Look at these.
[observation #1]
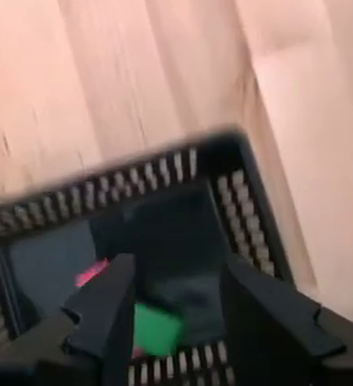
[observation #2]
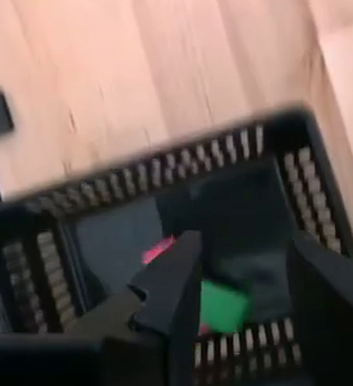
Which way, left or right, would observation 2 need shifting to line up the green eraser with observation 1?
Left

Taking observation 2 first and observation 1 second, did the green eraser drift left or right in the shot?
Left

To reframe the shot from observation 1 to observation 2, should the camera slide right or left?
Left

